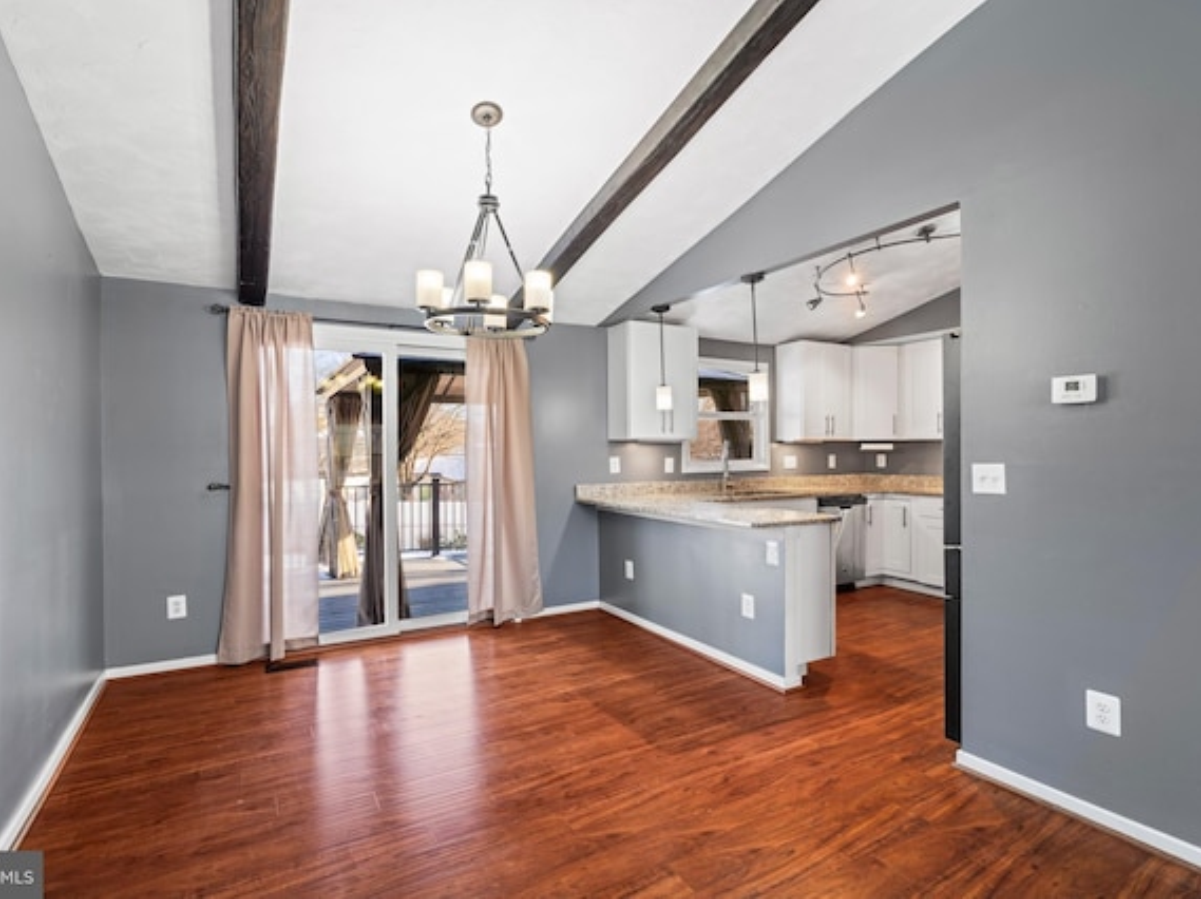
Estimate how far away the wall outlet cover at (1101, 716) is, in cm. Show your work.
Endpoints: (1103, 692), (1103, 733)
Actual size ~ 14.4 cm
Apparent size = 733 - 692 = 41 px
Focal length ~ 590 px
Distance = focal length * actual size / apparent size = 590 * 14.4 / 41 = 207.2 cm
